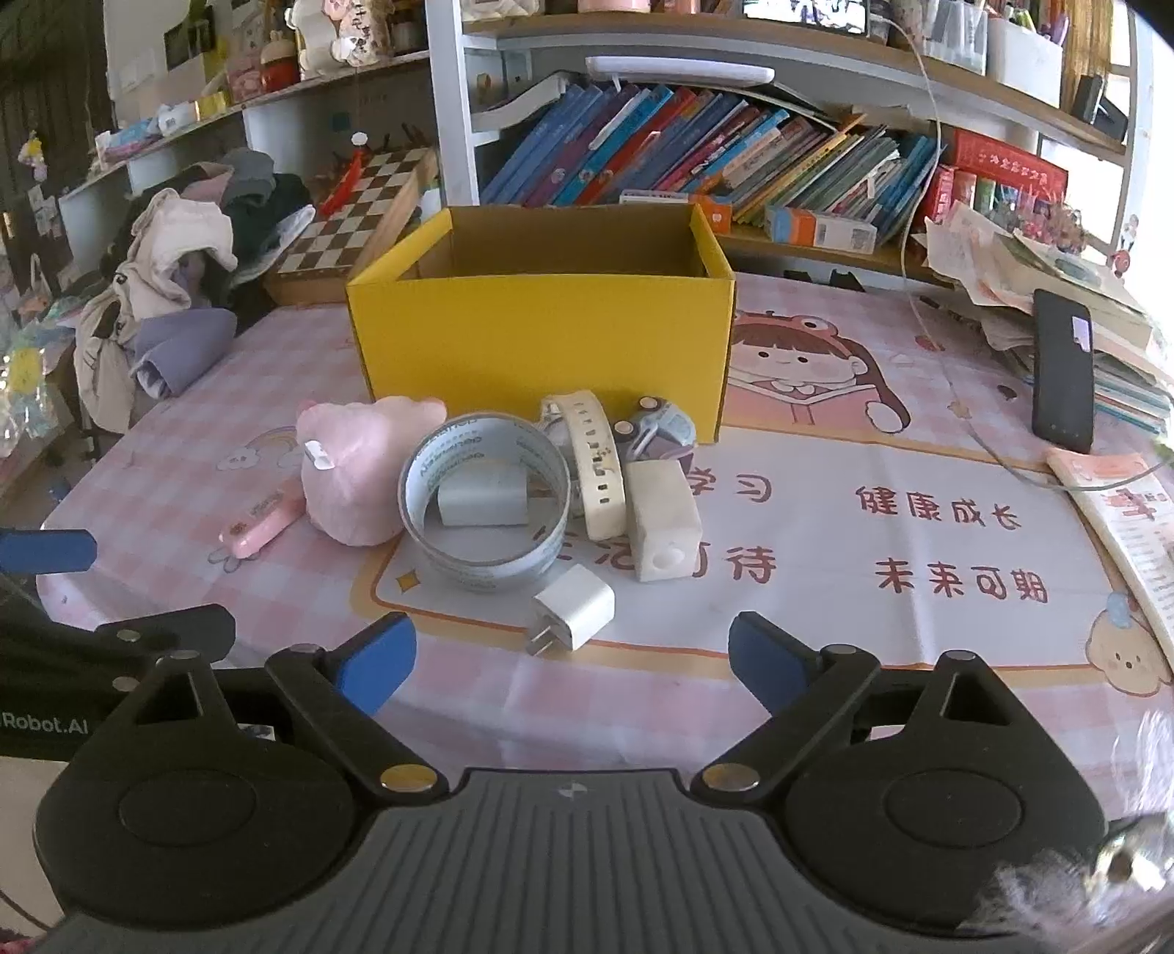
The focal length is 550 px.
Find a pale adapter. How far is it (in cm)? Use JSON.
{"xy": [576, 607], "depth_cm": 23.6}
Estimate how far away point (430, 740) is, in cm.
22.3
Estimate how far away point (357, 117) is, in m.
0.826
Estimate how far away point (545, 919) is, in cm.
3.6
